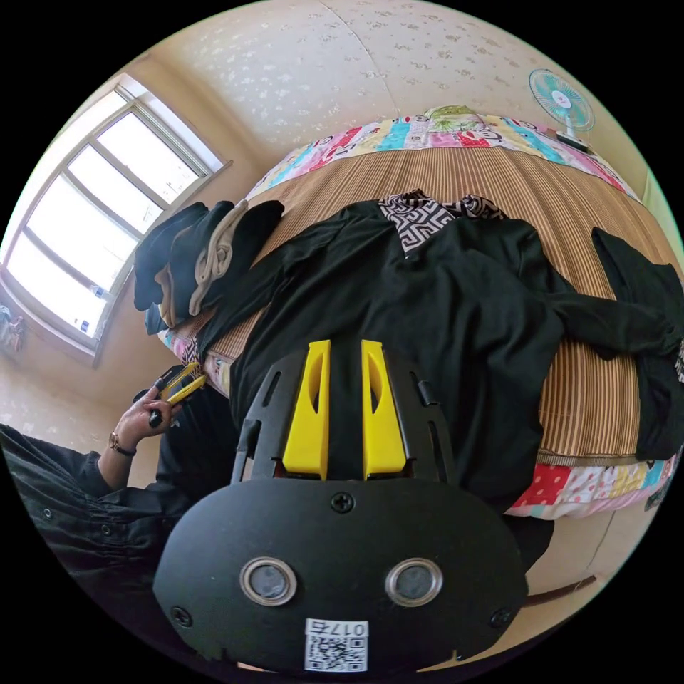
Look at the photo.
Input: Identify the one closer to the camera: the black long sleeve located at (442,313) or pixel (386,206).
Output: black long sleeve located at (442,313)
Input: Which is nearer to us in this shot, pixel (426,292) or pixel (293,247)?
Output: pixel (426,292)
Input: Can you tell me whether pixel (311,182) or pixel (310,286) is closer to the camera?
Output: pixel (310,286)
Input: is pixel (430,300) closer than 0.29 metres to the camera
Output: yes
